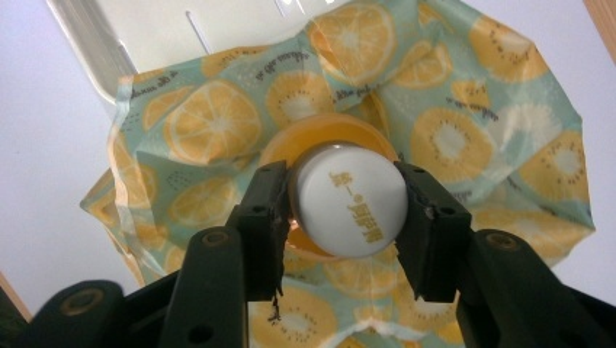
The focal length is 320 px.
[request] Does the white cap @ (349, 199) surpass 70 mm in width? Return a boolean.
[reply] False
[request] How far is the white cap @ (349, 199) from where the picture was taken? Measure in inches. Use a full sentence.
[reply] Along the camera's viewing axis, the white cap @ (349, 199) is 3.5 in out.
